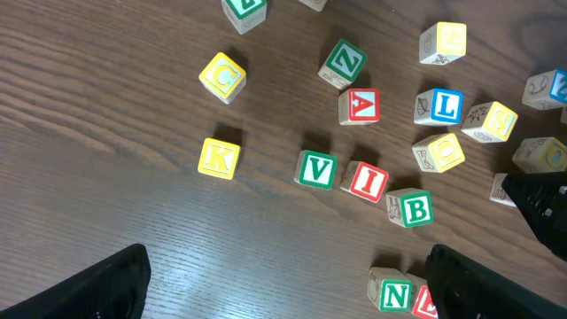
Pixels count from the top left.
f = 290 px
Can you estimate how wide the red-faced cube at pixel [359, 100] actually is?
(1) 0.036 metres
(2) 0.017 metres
1
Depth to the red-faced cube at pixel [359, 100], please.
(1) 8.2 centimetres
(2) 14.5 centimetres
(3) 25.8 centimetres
3
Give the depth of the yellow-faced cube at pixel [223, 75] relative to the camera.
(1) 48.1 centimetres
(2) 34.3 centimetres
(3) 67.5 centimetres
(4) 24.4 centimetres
4
